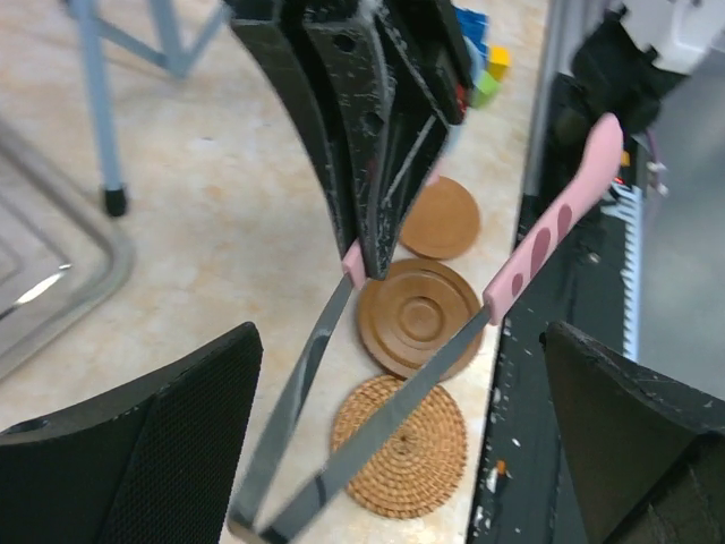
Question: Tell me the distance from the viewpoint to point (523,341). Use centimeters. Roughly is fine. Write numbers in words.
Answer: forty-three centimetres

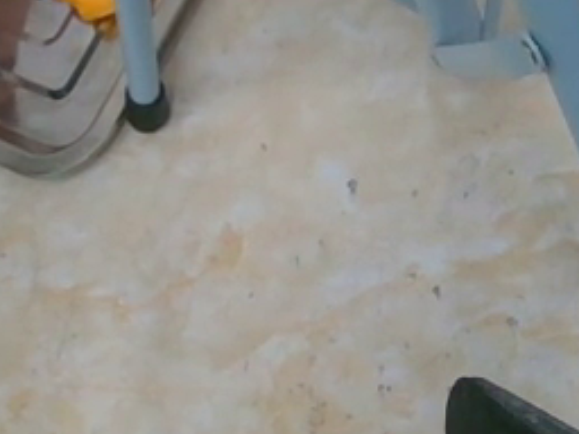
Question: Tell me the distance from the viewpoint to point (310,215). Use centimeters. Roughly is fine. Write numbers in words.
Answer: forty centimetres

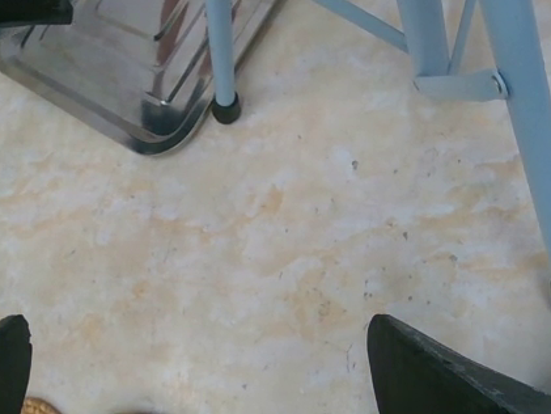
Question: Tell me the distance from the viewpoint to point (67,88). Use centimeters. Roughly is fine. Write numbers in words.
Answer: forty-eight centimetres

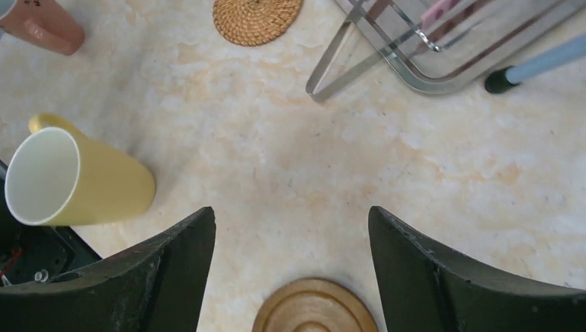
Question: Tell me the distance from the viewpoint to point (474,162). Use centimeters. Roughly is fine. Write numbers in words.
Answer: twenty-seven centimetres

